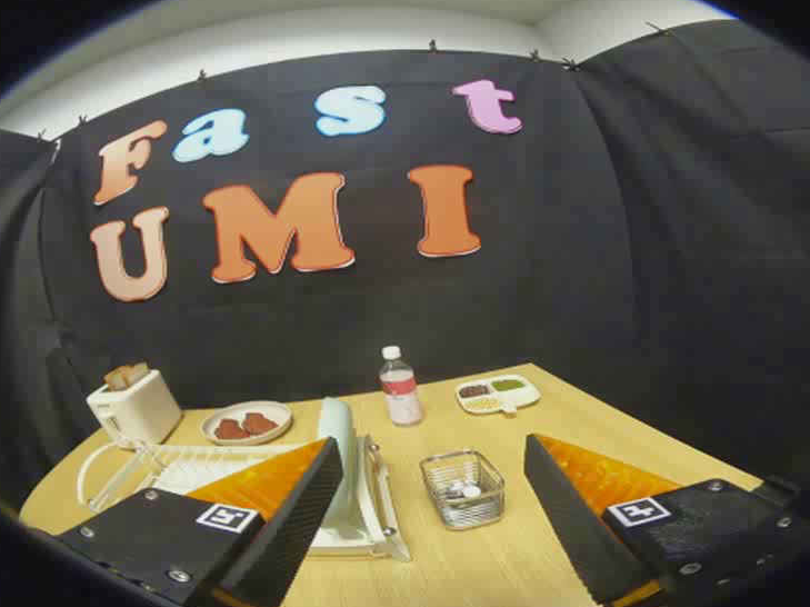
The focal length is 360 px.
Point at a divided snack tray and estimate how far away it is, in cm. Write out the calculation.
Location: (498, 394)
Edge pixels: (457, 394), (540, 394)
Apparent span = 540 − 457 = 83 px
Real span ≈ 17.0 cm
Distance = focal length × real span / apparent span = 360 × 17.0 / 83 = 73.7 cm
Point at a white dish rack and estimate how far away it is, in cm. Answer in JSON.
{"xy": [220, 464], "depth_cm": 49.9}
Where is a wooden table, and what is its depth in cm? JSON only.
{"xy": [456, 581], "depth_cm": 26.5}
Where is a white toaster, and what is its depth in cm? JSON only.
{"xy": [133, 405], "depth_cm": 51.7}
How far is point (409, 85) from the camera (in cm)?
74.5
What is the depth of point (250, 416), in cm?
68.2
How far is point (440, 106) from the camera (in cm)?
76.6
